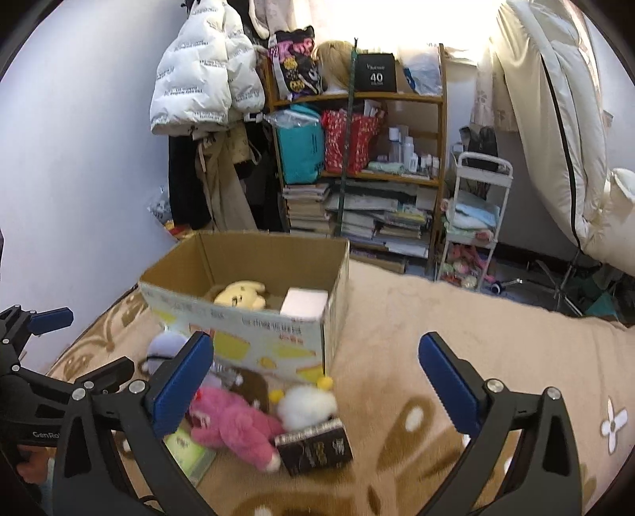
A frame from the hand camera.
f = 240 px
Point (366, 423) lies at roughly 8.4 inches from the camera.
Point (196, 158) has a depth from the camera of 35.3 inches.
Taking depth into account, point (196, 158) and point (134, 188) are 15.2 inches apart.
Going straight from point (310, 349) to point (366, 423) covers 4.2 inches.
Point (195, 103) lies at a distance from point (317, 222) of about 28.2 inches.
